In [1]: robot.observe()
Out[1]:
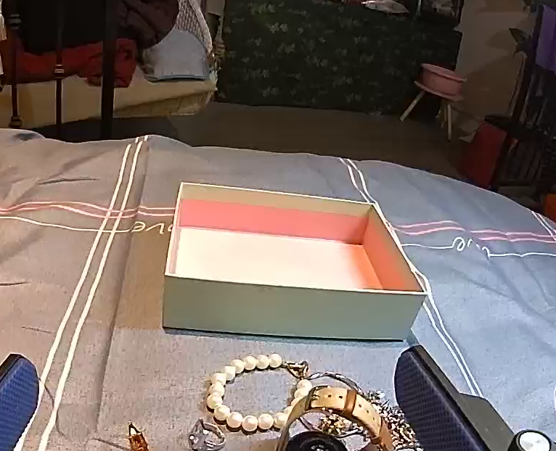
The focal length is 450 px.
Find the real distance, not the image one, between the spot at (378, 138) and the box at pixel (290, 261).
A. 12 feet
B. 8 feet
B
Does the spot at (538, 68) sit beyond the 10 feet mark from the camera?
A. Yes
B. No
B
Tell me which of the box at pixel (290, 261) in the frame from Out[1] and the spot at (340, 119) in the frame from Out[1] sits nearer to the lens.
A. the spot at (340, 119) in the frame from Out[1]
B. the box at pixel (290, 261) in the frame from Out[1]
B
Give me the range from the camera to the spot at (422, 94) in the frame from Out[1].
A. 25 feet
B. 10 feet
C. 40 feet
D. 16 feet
B
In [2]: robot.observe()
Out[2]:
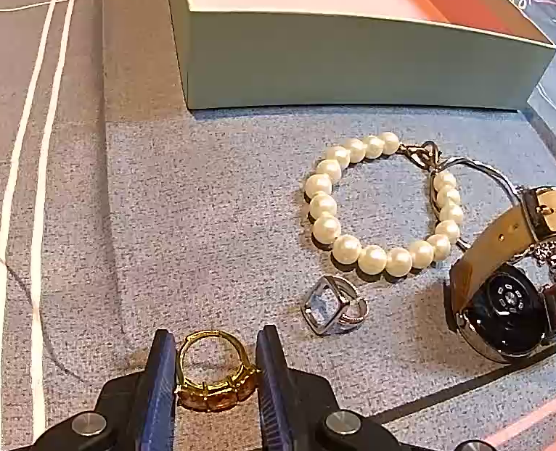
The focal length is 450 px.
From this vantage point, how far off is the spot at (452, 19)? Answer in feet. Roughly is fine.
1 foot
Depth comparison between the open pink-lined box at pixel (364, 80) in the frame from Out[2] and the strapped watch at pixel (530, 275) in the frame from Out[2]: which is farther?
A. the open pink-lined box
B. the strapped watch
A
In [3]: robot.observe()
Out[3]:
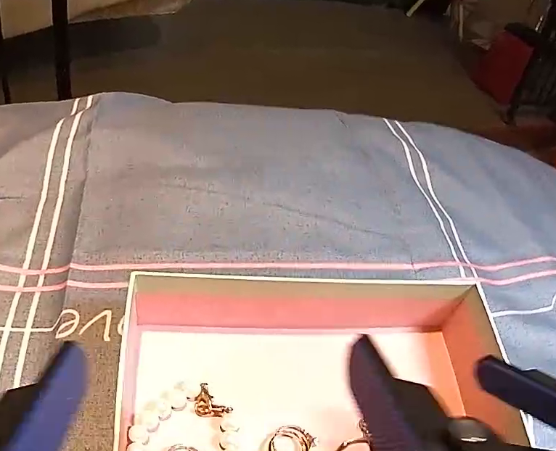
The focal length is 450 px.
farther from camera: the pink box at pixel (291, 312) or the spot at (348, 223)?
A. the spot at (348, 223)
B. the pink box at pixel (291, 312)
A
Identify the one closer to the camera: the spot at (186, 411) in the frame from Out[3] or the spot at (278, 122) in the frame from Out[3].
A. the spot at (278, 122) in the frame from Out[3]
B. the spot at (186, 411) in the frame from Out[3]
B
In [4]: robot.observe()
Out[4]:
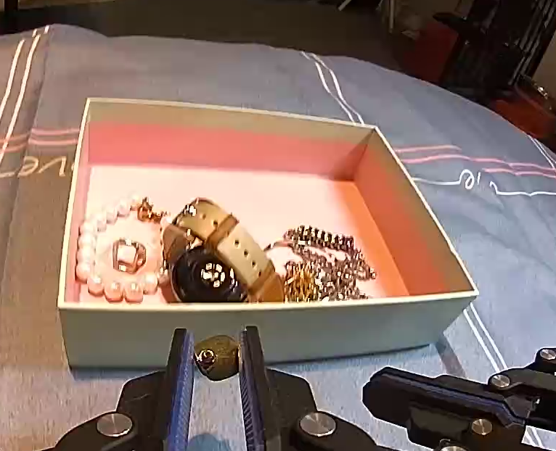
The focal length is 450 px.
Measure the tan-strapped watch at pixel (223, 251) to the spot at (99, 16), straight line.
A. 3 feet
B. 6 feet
B
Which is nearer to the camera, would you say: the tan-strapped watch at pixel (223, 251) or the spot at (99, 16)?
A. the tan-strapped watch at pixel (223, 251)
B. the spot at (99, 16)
A
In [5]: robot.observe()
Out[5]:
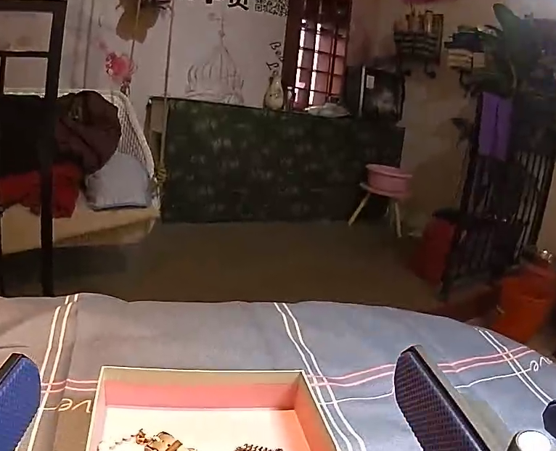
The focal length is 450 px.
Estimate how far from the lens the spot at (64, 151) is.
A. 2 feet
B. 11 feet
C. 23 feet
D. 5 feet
D
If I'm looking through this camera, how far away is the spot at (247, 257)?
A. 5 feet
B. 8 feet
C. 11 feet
B
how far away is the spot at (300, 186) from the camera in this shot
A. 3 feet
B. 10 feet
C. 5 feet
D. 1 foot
B
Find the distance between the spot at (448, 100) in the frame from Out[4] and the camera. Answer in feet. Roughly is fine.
2 feet
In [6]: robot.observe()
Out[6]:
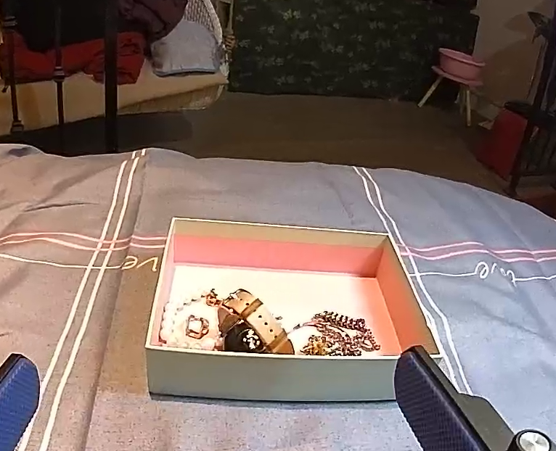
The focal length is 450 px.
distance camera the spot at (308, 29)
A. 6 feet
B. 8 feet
B
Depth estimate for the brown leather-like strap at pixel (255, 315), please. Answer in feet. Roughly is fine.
1 foot
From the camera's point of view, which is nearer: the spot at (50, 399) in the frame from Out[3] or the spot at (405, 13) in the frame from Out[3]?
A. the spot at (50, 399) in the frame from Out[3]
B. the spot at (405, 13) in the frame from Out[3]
A
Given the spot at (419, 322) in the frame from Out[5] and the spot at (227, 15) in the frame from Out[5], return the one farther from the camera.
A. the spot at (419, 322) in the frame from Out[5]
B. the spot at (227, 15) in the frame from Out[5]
B
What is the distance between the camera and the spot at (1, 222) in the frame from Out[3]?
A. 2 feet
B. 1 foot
B
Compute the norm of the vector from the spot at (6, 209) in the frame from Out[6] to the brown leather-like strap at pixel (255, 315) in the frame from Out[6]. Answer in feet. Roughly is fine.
1 foot
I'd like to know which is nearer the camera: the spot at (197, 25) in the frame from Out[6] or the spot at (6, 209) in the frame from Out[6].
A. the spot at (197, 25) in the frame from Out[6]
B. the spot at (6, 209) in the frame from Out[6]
B
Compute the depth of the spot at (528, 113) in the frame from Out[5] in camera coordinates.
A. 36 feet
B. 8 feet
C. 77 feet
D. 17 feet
B
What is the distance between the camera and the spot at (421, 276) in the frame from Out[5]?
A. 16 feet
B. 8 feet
B
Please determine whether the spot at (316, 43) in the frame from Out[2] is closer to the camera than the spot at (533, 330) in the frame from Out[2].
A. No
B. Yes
A
